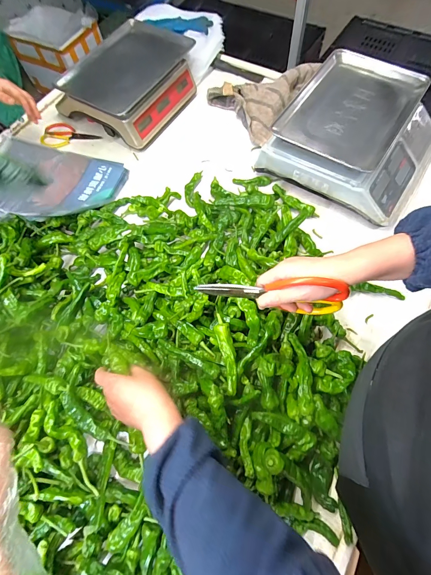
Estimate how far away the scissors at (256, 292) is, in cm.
42.1
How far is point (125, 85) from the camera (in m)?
0.778
